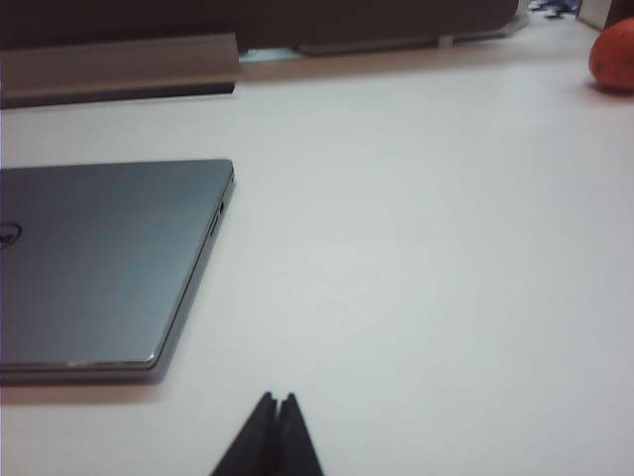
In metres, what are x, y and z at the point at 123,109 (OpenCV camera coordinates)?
(-0.262, -0.167, 0.595)

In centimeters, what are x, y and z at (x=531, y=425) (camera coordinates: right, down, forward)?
(10.1, 9.1, 21.8)

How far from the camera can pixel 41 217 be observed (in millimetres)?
358

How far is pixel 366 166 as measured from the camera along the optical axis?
433mm

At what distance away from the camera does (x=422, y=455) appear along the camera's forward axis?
210 millimetres

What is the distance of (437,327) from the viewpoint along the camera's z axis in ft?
0.885

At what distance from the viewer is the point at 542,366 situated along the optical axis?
0.244m

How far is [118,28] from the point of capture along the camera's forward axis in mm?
675

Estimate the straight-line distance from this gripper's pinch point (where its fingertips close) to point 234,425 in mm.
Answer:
149

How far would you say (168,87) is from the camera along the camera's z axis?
0.655 meters

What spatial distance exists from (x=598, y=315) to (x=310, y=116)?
374 mm

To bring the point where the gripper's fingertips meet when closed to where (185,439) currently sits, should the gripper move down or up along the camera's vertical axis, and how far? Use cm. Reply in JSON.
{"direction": "down", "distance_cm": 6.3}

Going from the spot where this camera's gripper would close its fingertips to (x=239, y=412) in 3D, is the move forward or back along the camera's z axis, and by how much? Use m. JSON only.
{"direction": "forward", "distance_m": 0.138}

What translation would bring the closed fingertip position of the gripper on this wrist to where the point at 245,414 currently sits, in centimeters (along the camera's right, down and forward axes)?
(-3.1, 5.4, 13.7)

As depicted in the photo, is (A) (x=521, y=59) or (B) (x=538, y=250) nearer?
(B) (x=538, y=250)

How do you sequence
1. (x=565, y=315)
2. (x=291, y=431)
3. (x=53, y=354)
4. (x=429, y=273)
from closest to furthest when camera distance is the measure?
1. (x=291, y=431)
2. (x=53, y=354)
3. (x=565, y=315)
4. (x=429, y=273)

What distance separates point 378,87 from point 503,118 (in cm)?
17.4

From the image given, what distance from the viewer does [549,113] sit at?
500 millimetres

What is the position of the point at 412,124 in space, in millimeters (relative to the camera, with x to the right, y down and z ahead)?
(100, -124, 501)

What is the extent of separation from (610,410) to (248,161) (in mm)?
358

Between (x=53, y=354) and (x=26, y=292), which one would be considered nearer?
(x=53, y=354)

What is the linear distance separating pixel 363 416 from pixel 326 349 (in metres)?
0.046

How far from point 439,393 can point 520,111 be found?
1.273ft

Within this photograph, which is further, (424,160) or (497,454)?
(424,160)

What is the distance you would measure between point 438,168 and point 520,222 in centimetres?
10.1

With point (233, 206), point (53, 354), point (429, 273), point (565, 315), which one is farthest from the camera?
point (233, 206)

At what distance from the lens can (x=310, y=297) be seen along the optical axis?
11.69 inches
